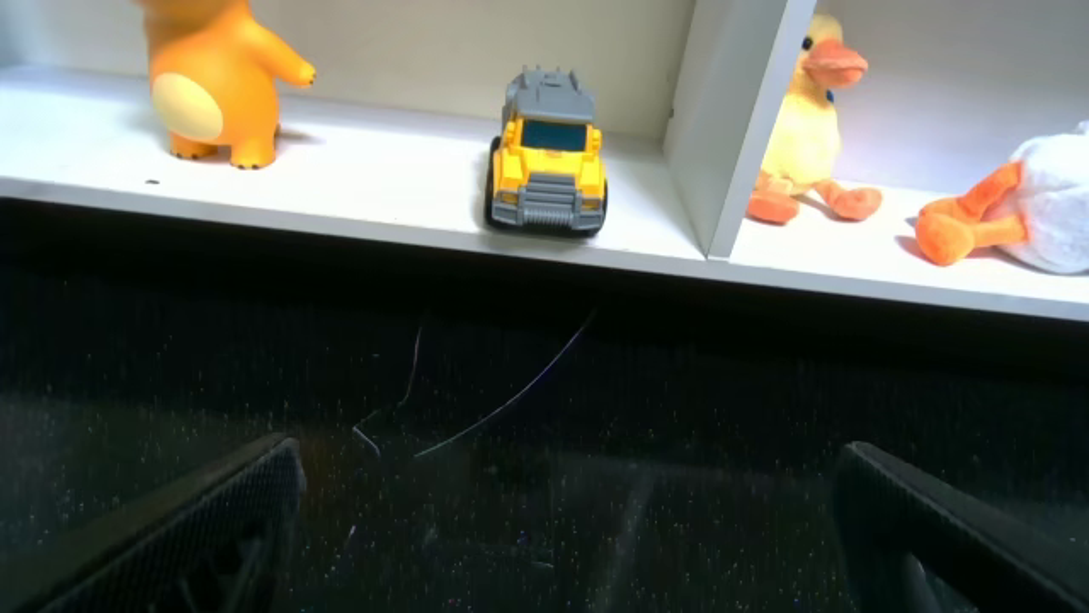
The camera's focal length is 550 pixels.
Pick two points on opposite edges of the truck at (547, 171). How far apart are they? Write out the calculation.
Actual size ≈ 8.4 cm
Endpoints: (543, 230), (554, 72)
Size in the image = √((554 - 543)² + (230 - 72)²) = 158 px
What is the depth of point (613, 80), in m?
0.429
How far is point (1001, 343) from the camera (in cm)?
42.2
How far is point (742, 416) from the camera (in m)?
0.332
